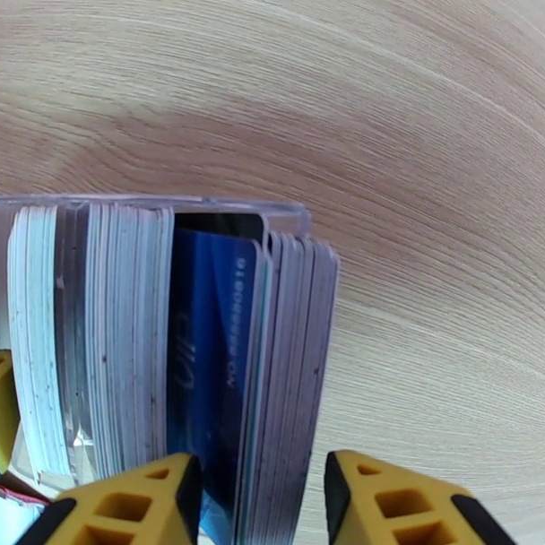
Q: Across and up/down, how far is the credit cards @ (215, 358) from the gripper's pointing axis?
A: 0.5 inches to the left, then 1.2 inches up.
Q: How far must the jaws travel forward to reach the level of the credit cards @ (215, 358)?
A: 0.4 inches.
